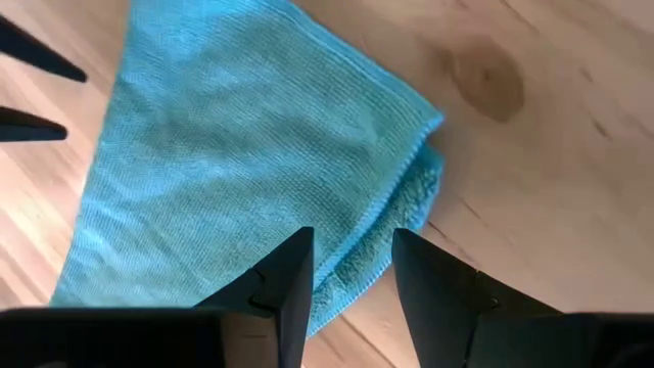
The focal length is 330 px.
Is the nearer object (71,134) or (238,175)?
(238,175)

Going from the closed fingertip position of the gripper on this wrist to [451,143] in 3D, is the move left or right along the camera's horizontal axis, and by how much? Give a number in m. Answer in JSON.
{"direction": "right", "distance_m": 0.033}

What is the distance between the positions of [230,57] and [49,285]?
0.845 ft

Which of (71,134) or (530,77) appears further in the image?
(71,134)

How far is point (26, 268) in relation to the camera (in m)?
0.273

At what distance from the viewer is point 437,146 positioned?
0.119 metres

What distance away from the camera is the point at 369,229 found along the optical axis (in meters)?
0.131

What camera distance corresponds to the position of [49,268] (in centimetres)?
25.7

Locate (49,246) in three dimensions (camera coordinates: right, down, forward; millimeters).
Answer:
(-213, 45, 249)

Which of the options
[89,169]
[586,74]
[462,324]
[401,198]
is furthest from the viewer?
[89,169]

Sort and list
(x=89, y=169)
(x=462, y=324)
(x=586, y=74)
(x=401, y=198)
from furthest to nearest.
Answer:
1. (x=89, y=169)
2. (x=401, y=198)
3. (x=586, y=74)
4. (x=462, y=324)

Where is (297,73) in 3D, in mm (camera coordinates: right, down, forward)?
(-13, -46, 133)

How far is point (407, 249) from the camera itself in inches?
3.52

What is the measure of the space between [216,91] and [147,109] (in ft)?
0.154

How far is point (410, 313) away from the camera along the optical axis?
90mm

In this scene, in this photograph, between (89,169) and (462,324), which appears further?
(89,169)

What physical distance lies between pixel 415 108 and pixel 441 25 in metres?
0.028

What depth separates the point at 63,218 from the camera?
23.1cm

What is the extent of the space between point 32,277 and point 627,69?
39.4 centimetres

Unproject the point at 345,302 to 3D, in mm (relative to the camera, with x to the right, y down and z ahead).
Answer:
(7, 48, 139)

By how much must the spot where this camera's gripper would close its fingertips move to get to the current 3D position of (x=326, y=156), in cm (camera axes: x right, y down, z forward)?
(-1.1, -3.1, 2.4)

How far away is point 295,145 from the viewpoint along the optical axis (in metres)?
0.137

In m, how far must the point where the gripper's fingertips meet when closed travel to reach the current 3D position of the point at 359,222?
0.023

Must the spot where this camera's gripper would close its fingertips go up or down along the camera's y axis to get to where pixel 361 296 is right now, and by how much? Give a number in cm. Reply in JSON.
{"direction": "down", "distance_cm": 3.0}

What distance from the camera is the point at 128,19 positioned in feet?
0.535
